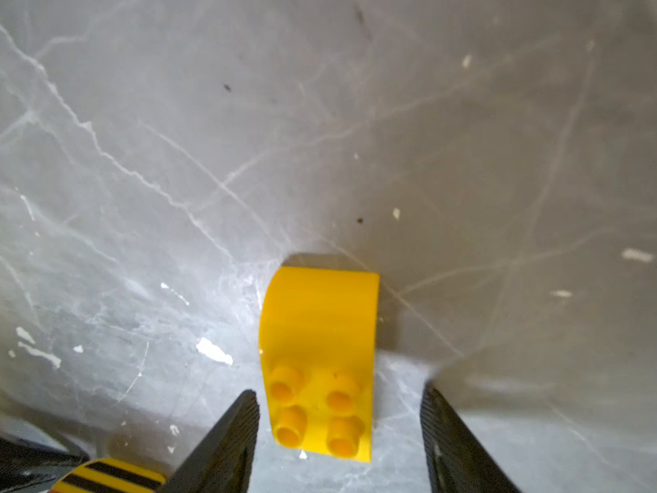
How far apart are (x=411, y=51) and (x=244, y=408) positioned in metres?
0.101

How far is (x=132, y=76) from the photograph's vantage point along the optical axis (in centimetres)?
7.9

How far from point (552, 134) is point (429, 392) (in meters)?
0.076

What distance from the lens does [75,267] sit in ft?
0.362

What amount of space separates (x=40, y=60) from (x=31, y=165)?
0.034 meters

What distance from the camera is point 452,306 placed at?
3.18 inches

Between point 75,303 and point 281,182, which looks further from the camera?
point 75,303

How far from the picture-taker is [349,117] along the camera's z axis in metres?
0.070

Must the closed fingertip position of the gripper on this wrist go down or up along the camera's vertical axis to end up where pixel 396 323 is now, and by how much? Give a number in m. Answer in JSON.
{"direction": "up", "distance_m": 0.028}

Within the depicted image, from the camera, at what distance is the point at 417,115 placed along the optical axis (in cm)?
6.7

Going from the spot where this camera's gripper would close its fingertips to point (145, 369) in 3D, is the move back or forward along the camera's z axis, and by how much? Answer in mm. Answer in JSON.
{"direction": "forward", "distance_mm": 28}

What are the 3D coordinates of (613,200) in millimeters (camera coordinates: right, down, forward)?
(66, -10, 63)

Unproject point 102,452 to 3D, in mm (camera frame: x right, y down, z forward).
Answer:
(-129, 109, 160)

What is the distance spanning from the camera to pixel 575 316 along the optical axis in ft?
0.242

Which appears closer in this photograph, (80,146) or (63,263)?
(80,146)

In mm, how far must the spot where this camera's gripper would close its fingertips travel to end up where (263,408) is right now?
37

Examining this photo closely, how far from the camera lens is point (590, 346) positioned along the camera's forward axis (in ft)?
0.248

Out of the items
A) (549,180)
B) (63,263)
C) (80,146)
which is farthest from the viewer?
(63,263)

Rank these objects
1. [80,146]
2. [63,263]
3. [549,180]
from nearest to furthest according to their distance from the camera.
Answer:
[549,180] → [80,146] → [63,263]

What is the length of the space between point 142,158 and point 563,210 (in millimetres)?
117

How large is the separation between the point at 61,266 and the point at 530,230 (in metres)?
0.163

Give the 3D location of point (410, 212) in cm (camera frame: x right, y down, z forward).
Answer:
(2.2, -0.8, 7.4)

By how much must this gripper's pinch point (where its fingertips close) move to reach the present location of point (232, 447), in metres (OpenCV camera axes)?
(-0.029, 0.000, -0.019)

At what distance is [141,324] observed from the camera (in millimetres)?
113

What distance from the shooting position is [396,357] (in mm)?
91

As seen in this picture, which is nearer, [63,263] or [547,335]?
[547,335]

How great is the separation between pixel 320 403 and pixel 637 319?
0.282ft
